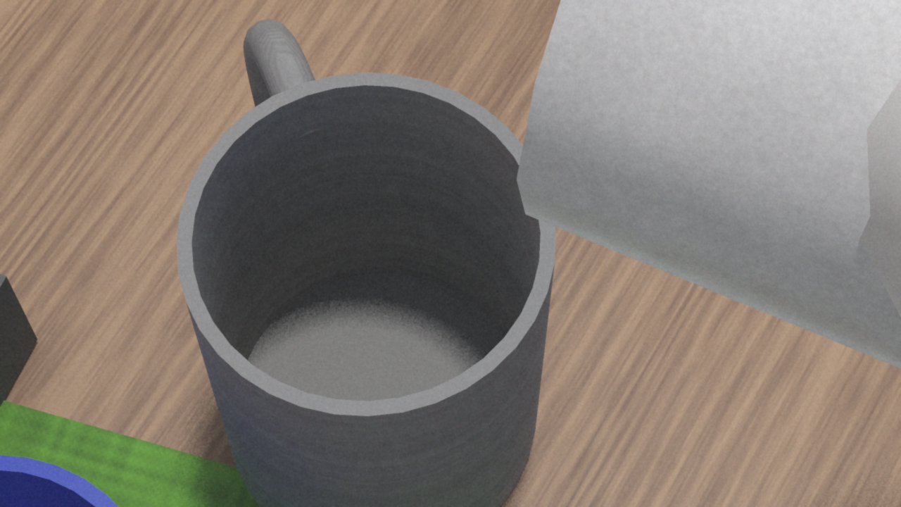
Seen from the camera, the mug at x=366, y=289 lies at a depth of 482 mm.
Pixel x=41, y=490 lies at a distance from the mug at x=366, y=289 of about 122 mm.
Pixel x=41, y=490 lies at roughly 382 mm from the camera.
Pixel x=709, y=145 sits 205 mm from the camera.
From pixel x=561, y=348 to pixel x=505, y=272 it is 43 mm.
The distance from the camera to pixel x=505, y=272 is 446 mm.
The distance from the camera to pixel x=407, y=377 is 473 mm.
